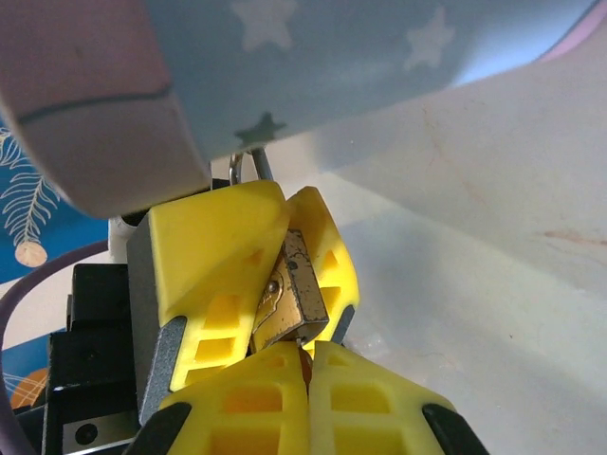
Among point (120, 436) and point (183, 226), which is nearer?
point (183, 226)

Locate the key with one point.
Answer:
[303, 354]

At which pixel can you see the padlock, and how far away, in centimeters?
(289,299), 8.7 centimeters

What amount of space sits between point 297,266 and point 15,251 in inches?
30.69

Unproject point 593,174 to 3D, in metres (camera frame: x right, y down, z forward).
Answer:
(0.048, -0.008, 0.061)

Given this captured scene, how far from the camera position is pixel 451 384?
0.484 ft

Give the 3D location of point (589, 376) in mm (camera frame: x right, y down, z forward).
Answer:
(60, 31, 77)

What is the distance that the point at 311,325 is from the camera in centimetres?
8.5

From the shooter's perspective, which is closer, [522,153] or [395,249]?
[522,153]

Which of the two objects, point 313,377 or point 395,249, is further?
point 395,249

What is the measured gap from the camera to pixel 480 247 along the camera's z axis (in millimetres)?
98

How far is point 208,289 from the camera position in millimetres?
84

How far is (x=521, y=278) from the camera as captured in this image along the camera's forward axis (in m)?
0.086

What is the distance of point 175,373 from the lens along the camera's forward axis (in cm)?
9.2

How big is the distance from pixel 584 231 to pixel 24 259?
2.730 feet

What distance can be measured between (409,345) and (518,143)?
0.438 feet

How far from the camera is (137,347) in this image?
101mm

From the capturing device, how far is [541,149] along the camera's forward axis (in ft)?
0.225

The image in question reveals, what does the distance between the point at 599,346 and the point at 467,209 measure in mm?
41
